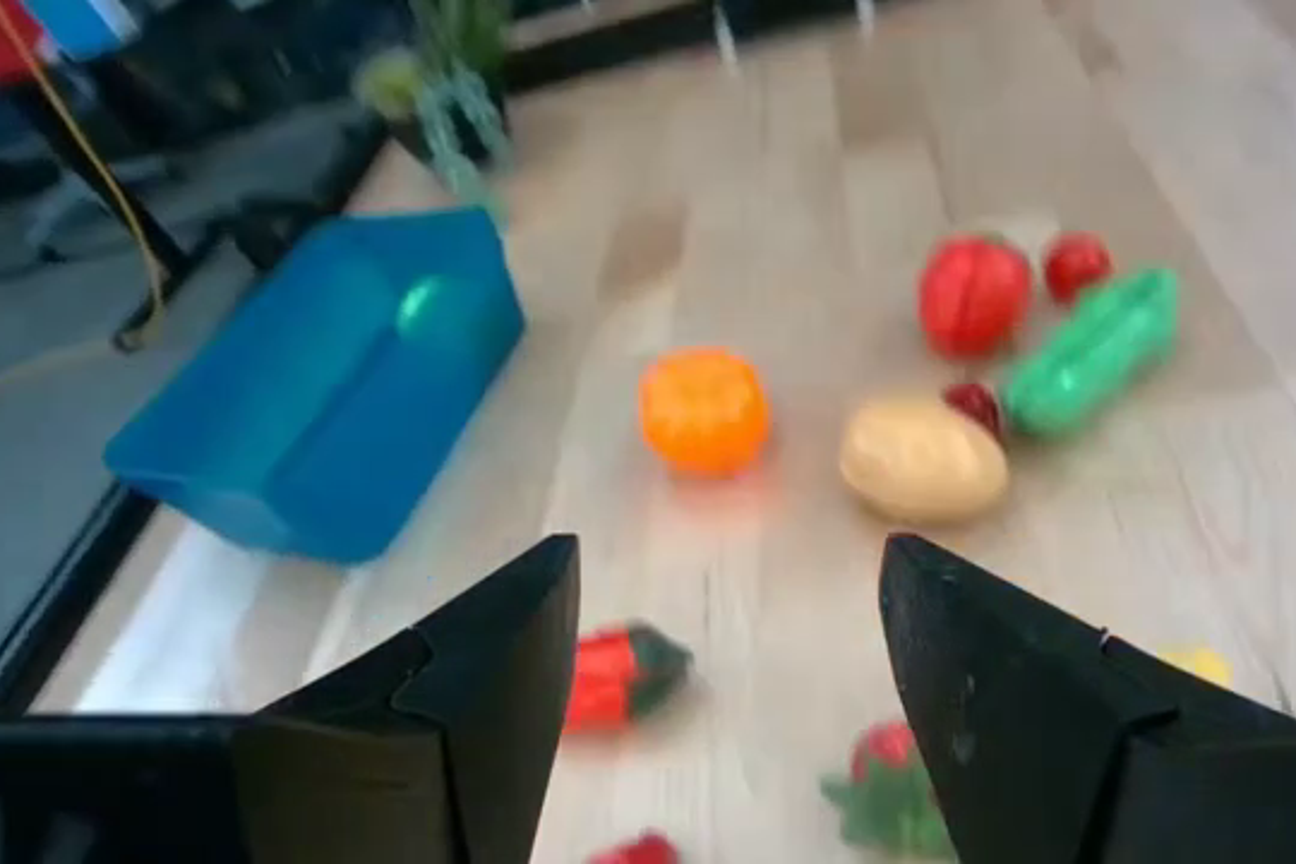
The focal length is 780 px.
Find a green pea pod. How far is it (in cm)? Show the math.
Location: (1114, 337)
Endpoints: (1068, 320), (1124, 386)
Size in pixels = √((1124 − 1068)² + (386 − 320)²) = 87 px
Actual size ≈ 3.0 cm
Distance = focal length × actual size ÷ size in pixels = 780 × 3.0 ÷ 87 = 26.9 cm
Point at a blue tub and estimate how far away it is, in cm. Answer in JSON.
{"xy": [243, 435], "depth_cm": 40.2}
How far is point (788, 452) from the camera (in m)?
0.317
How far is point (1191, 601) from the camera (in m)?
0.232
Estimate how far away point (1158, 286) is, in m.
0.282
